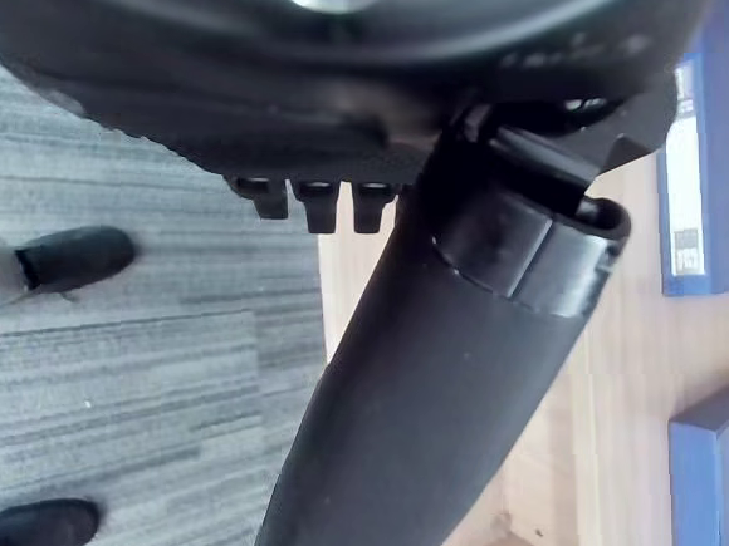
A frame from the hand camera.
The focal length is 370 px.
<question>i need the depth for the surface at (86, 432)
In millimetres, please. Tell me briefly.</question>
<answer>The depth is 486 millimetres.</answer>
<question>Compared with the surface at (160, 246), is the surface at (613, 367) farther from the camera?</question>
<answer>No.</answer>
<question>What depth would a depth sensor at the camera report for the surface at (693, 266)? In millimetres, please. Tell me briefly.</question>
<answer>Its depth is about 311 millimetres.</answer>
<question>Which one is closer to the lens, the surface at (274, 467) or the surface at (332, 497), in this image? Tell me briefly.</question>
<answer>Closer: the surface at (332, 497)</answer>
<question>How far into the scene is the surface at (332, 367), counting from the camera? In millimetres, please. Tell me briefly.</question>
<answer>Roughly 65 millimetres.</answer>
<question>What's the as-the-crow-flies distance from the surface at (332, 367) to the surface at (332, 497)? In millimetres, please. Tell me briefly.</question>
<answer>My estimate is 21 millimetres.</answer>
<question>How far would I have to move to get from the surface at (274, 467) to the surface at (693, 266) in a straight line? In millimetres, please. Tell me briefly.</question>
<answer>I get 607 millimetres.</answer>
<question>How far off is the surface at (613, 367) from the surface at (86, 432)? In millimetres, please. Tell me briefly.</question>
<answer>Around 603 millimetres, point to point.</answer>
